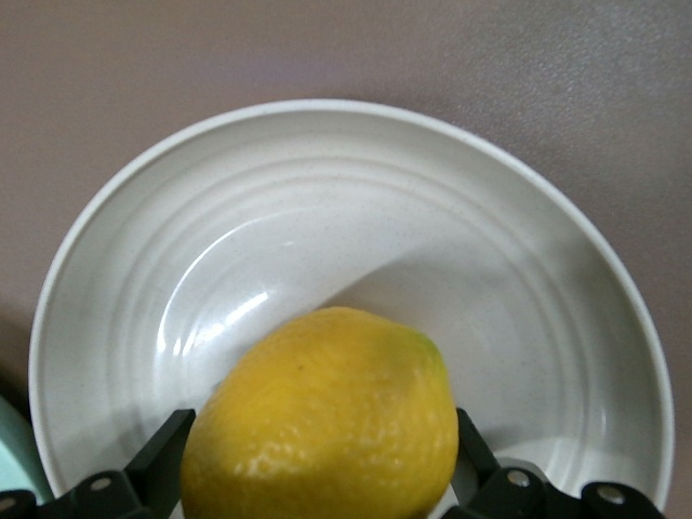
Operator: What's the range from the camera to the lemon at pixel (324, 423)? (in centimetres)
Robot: I'd estimate 9.2 centimetres.
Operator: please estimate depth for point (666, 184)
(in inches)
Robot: 4.8 inches from the camera.
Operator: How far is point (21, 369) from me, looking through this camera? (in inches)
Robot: Estimated at 6.7 inches.
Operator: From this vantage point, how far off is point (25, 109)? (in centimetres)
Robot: Roughly 15.2 centimetres from the viewpoint.
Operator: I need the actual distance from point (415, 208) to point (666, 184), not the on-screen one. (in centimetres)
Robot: 7.4 centimetres or so.
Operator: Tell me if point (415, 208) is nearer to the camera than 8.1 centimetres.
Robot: nope
